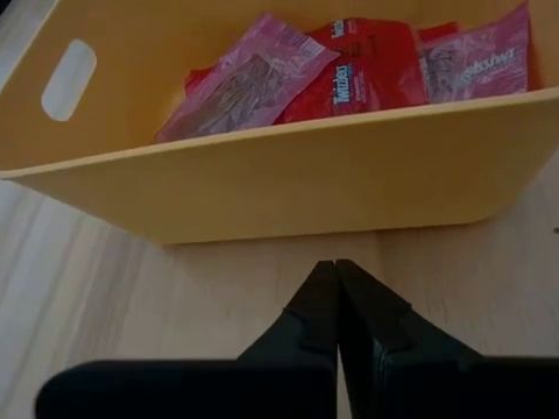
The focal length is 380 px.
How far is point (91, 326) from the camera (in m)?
0.17
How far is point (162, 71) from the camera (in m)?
0.21
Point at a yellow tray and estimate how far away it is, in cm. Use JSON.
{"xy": [420, 167], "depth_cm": 10.1}
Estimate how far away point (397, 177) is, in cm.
10.7
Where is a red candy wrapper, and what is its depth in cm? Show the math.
Pixel: (474, 62)
Edge pixels: (420, 62), (527, 47)
Size in pixels = sqrt((527 - 420)^2 + (62 - 47)^2) = 108 px
True size ≈ 4.1 cm
Depth = focal length * true size / size in pixels = 380 * 4.1 / 108 = 14.4 cm
